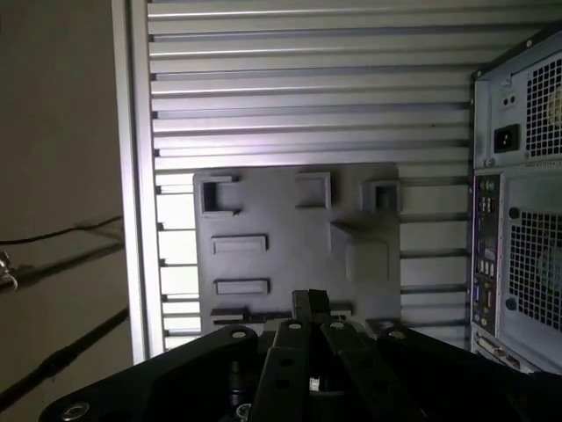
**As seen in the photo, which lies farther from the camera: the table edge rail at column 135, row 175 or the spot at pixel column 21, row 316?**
The spot at pixel column 21, row 316

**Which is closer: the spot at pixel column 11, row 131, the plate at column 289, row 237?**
The plate at column 289, row 237

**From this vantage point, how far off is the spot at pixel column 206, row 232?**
36.5 centimetres

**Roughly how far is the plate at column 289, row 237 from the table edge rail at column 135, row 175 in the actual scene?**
17.8 centimetres

